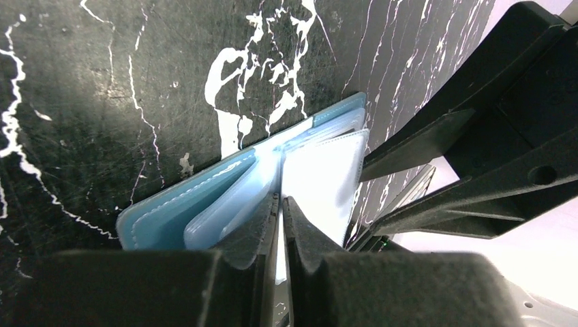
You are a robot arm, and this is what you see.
Depth reading at the whitish credit cards near (320, 177)? I need it in cm.
Answer:
15.8 cm.
Is the gripper pointing at the whitish credit cards near (320, 177) tightly enough, meaning within 4 cm?
Answer:
Yes.
How far to the side of the end effector does the card holder near (163, 218) lie? I need it in cm.
Answer:
Left: 3.8 cm.
